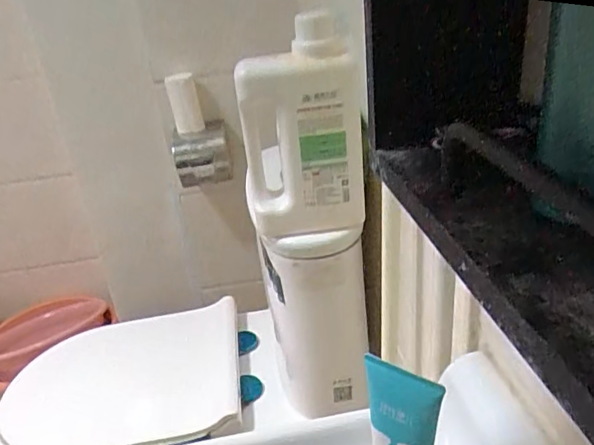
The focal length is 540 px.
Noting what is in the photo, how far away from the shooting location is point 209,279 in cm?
162.5

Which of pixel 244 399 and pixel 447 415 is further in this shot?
pixel 244 399

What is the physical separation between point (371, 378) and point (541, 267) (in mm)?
212

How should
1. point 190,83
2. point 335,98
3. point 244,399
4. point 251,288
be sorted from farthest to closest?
point 251,288 > point 190,83 > point 244,399 > point 335,98

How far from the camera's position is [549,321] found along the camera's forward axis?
192 millimetres

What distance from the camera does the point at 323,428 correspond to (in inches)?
19.33

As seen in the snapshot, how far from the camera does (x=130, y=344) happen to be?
1.17 metres

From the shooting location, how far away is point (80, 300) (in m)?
1.79

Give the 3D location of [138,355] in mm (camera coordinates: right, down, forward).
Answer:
(-342, 289, 1162)

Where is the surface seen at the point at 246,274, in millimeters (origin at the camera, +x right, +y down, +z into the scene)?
(-146, 148, 1538)

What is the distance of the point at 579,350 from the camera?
18.1cm

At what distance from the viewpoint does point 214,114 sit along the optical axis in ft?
4.25

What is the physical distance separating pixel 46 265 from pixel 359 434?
1559mm

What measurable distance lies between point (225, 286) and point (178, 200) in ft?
1.00

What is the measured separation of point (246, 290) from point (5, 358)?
2.307 ft

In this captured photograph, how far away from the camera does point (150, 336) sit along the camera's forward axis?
118.1cm

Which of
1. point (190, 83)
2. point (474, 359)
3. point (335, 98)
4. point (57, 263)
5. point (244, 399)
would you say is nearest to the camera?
point (474, 359)

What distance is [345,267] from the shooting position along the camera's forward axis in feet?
2.53

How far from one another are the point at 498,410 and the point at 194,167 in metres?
1.04

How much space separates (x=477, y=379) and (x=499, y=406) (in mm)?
30

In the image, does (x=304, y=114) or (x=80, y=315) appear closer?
(x=304, y=114)

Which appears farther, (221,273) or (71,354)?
(221,273)

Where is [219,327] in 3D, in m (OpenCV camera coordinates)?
(-0.168, 0.229, 1.171)
